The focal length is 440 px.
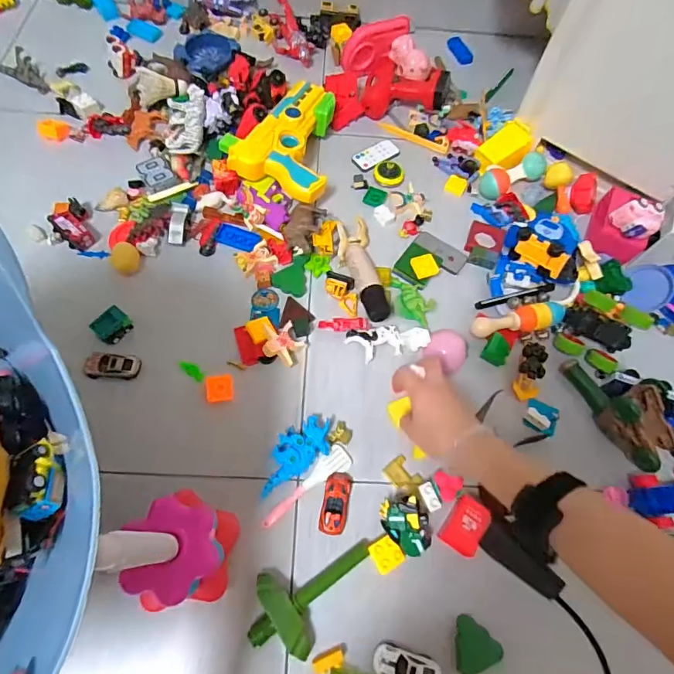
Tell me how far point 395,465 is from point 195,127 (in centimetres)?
62.5

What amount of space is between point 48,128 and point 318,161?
46.1 centimetres

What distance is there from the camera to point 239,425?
56.9cm

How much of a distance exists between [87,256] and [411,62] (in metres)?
0.662

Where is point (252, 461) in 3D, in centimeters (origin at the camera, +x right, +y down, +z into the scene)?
(-10.6, 15.5, 55.3)

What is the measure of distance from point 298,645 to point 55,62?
3.501 ft

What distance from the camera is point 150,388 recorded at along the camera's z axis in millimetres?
569

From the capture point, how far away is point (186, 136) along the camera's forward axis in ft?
2.413

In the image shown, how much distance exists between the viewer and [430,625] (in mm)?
490

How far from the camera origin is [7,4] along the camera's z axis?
0.929 m

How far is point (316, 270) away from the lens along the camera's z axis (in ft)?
2.179

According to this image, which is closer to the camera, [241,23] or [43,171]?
[43,171]

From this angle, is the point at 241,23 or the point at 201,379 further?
the point at 241,23

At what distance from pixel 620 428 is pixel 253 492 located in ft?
1.516

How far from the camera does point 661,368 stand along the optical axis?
648 millimetres

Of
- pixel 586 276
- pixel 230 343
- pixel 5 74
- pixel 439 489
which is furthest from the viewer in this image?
pixel 5 74

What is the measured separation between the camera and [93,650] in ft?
1.503

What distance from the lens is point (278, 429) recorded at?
0.571 m

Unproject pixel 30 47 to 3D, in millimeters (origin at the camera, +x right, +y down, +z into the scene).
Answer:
(-608, -574, 879)

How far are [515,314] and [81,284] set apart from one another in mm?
617

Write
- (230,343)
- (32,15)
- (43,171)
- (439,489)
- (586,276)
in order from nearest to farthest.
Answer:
1. (439,489)
2. (230,343)
3. (586,276)
4. (43,171)
5. (32,15)

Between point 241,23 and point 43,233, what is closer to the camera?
point 43,233

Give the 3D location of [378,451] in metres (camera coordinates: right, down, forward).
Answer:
(0.054, 0.149, 0.575)
